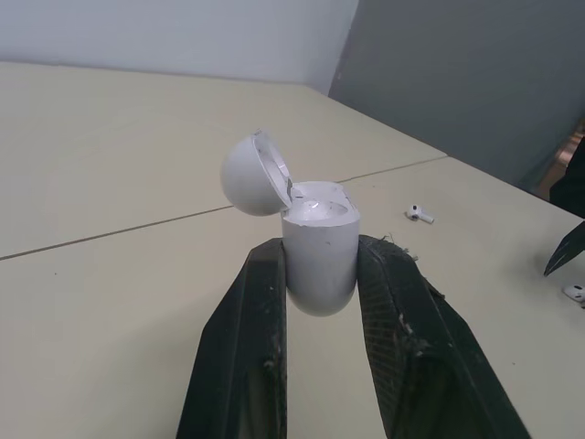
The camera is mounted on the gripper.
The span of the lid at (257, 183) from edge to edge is 1.8 cm.
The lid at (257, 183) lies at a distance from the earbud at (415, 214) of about 31.8 cm.
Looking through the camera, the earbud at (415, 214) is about 37.9 cm away.
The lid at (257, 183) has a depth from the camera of 9.2 cm.
